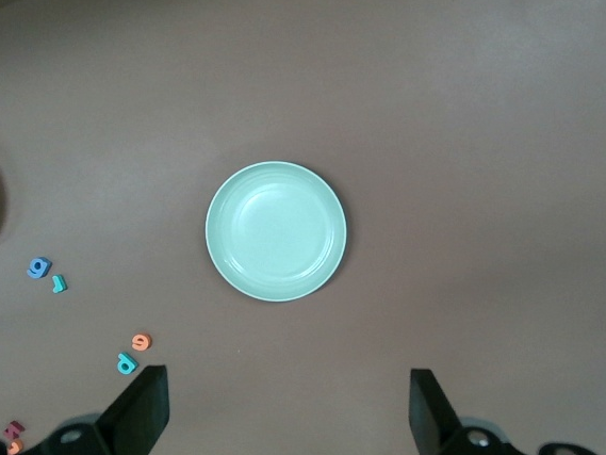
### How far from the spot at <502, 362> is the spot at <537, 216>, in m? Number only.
0.22

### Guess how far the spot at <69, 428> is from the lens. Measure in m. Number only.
0.11

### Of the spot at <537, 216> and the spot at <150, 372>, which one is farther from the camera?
spot at <537, 216>

